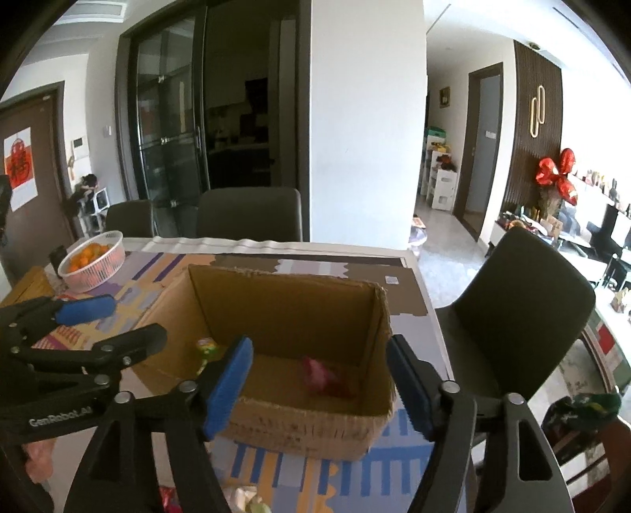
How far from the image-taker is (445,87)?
2678mm

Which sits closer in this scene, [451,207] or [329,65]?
[329,65]

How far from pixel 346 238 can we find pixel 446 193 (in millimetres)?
2401

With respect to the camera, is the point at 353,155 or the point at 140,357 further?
the point at 353,155

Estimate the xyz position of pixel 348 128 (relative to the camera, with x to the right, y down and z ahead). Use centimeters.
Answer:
(14.8, -73.3, 108.6)

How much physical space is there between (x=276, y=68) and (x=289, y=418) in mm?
1668

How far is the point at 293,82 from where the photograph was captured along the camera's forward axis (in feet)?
3.51

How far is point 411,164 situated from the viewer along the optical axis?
1144 millimetres

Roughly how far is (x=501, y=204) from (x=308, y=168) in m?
1.89

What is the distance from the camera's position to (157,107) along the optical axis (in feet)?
3.81

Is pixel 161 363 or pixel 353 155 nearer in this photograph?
pixel 161 363

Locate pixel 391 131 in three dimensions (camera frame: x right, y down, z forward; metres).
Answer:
(0.373, -0.719, 1.062)

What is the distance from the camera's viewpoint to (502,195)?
1.75 m

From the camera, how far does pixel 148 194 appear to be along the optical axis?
1.56 meters

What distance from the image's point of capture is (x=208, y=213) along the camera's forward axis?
74.4cm

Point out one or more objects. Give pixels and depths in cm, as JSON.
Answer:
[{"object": "green snack", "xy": [207, 347], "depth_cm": 29.0}, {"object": "red snack", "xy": [322, 376], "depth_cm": 26.0}]

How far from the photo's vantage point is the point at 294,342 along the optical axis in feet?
1.00

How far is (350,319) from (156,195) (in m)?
1.99
